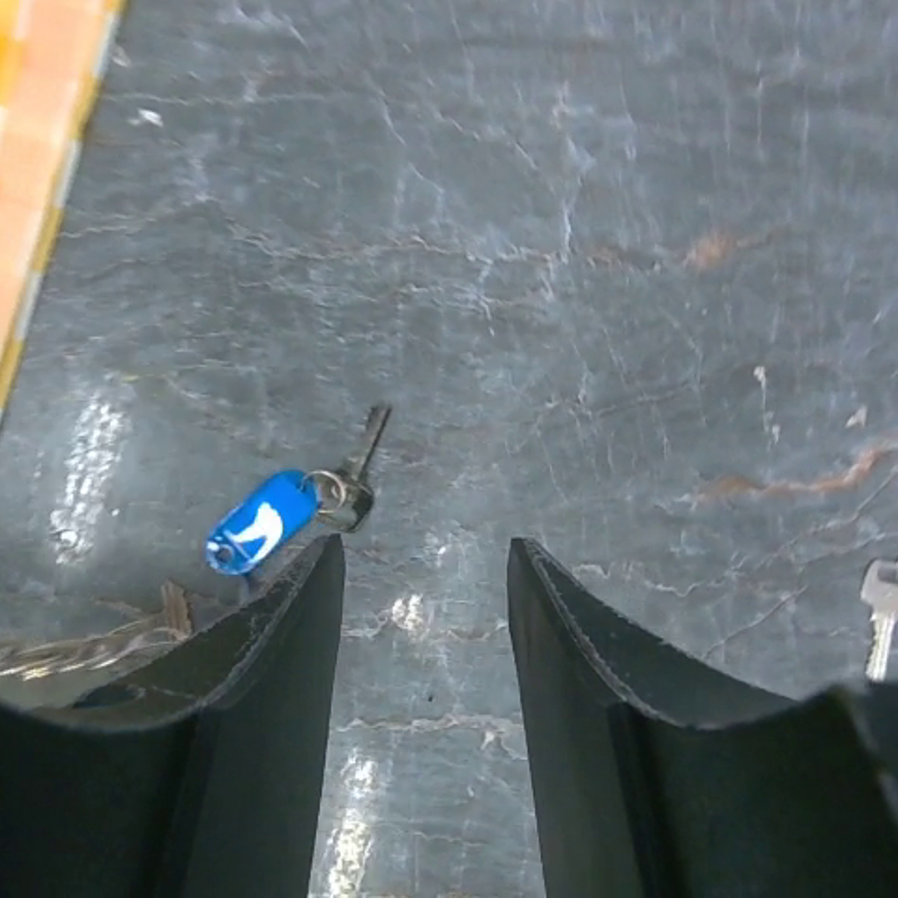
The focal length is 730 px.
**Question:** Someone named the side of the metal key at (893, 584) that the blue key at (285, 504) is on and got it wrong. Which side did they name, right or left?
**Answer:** right

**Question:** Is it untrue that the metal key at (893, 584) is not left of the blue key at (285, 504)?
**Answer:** no

